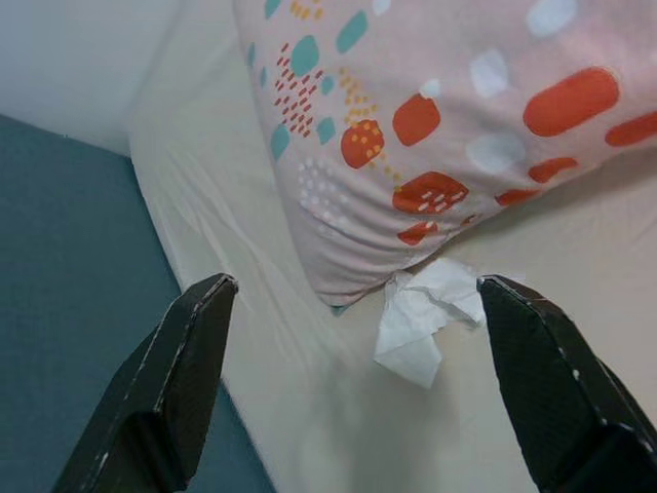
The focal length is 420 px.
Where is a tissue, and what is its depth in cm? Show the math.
Pixel: (421, 313)
Edges: (384, 365), (466, 267)
Span in the image = √((466 − 384)² + (365 − 267)²) = 128 px
Physical span ≈ 11.1 cm
Distance from the camera = focal length × physical span / span in the image = 420 × 11.1 / 128 = 36.4 cm
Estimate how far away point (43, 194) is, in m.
0.568
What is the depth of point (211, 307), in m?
0.092
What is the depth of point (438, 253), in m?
0.347
